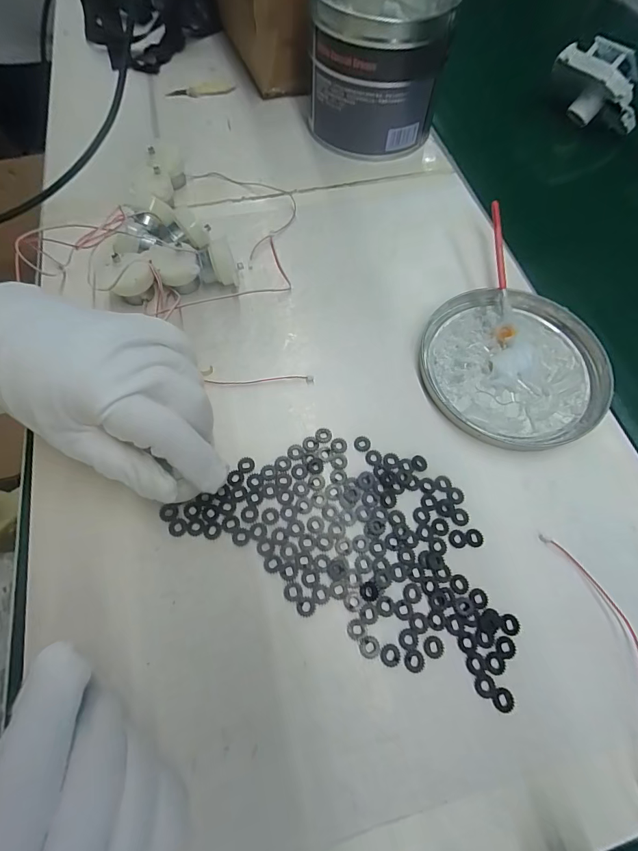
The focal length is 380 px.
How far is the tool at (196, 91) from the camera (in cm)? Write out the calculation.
Opposite edges: (165, 94), (235, 87)
True size across the line of sight: about 7.7 cm
Size in the image = sqrt((235 - 165)^2 + (94 - 87)^2) = 70 px
Depth = focal length * true size / size in the image = 380 * 7.7 / 70 = 41.8 cm
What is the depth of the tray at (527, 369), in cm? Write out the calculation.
Opposite edges: (418, 367), (612, 367)
True size across the line of sight: about 14.1 cm
Size in the image = 612 - 418 = 194 px
Depth = focal length * true size / size in the image = 380 * 14.1 / 194 = 27.6 cm
